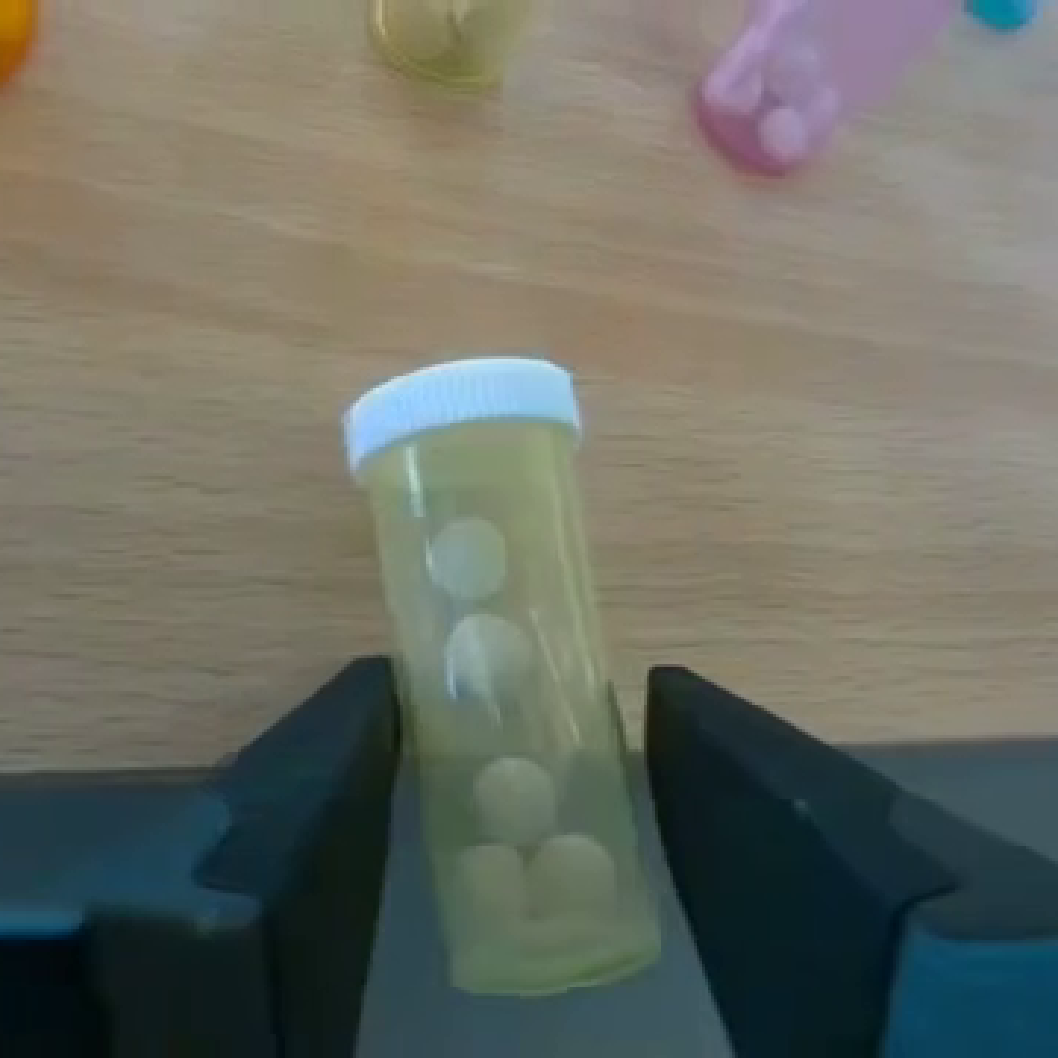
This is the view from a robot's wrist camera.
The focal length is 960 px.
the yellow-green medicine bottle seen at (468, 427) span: 6.3 centimetres
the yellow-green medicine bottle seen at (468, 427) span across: 2.1 centimetres
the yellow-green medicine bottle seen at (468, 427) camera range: 10.0 centimetres
